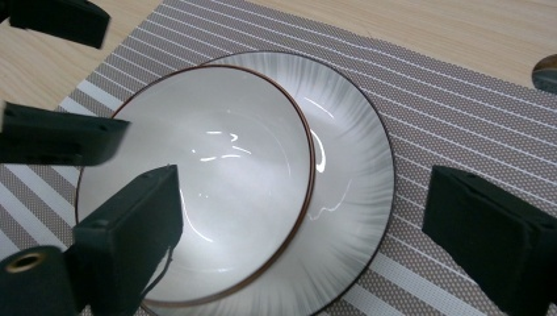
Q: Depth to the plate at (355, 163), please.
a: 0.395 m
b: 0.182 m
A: b
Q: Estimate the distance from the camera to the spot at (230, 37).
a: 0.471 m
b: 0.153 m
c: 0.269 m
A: c
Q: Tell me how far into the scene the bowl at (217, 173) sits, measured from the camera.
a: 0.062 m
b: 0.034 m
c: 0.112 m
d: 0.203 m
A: d
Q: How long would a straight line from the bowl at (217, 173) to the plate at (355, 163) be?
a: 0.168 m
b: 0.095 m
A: b
